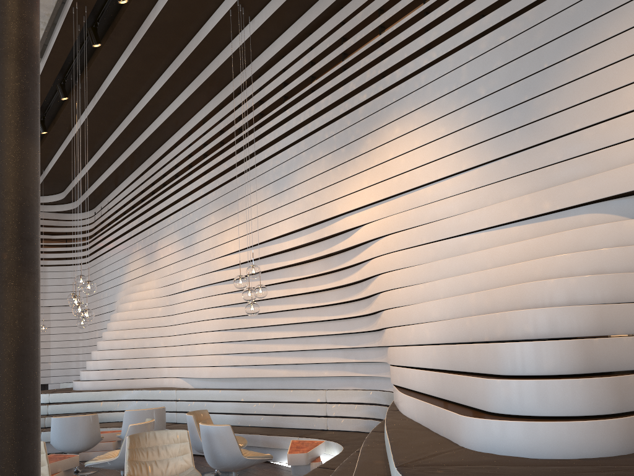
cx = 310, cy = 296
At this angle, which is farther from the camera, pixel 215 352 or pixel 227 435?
pixel 215 352

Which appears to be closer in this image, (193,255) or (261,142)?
(261,142)

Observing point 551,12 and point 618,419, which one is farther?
point 551,12

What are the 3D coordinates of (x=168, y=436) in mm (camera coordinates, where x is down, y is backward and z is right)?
(1304, -5128, -1334)

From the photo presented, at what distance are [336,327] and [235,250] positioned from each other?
1.98 metres

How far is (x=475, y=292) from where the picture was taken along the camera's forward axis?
418cm

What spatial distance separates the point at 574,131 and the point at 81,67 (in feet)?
25.4

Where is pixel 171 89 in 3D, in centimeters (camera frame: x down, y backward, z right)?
(-324, -853, -217)

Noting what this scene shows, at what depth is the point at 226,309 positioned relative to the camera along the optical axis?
8.14 m

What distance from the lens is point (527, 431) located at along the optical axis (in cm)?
249

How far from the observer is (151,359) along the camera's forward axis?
31.9 ft

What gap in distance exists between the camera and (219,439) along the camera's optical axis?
534 cm

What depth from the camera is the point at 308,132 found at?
639 cm

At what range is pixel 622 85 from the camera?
141 inches

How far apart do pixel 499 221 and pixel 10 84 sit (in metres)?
3.38

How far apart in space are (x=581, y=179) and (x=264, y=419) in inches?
212

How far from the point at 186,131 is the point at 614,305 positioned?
7.93 metres

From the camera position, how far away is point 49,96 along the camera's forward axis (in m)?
9.60

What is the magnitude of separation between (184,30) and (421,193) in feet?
14.5

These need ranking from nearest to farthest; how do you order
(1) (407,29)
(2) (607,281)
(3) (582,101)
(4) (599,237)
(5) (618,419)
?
(5) (618,419) < (2) (607,281) < (4) (599,237) < (3) (582,101) < (1) (407,29)

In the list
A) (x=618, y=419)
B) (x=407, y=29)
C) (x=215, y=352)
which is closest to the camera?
(x=618, y=419)

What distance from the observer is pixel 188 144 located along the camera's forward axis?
9392 millimetres

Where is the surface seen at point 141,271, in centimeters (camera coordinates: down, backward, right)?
(-52, -1084, -336)
